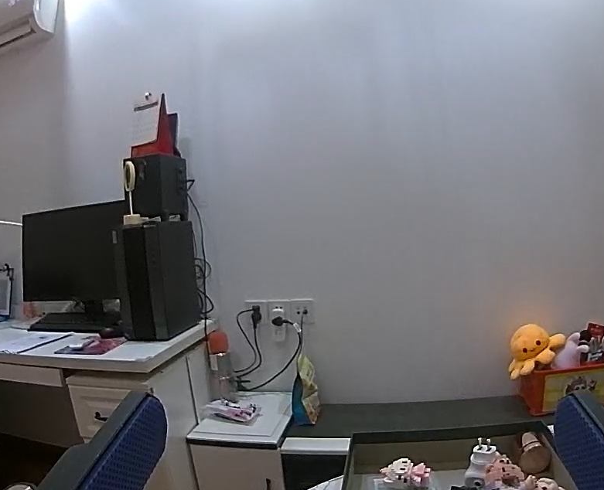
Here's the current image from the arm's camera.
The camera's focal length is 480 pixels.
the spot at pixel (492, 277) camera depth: 1.49 meters.
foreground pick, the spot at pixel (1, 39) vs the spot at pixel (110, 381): The spot at pixel (110, 381).
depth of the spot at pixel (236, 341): 1.67 meters.
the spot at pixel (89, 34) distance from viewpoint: 1.78 meters.
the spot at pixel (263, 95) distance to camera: 1.62 meters.
